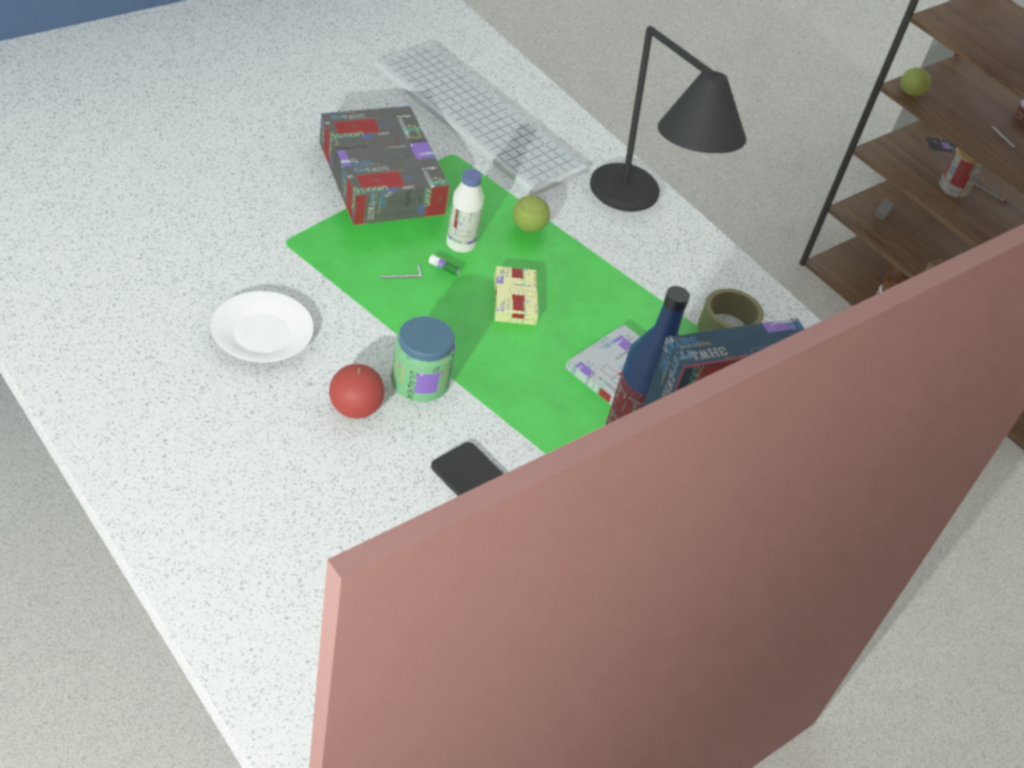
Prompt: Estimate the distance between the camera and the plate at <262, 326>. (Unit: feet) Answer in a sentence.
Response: From the viewpoint of this photo, the plate at <262, 326> is 6.1 ft away.

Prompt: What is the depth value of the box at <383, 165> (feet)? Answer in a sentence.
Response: The box at <383, 165> has a depth from the camera of 6.8 ft.

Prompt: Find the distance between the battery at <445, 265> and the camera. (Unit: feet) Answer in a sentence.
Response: From the lens, the battery at <445, 265> is about 6.6 ft away.

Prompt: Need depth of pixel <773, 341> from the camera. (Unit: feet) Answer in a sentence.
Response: Seen from the camera, pixel <773, 341> lies at a depth of 5.2 ft.

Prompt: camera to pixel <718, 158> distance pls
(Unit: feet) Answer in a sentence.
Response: Measured from the camera, pixel <718, 158> is 12.2 ft away.

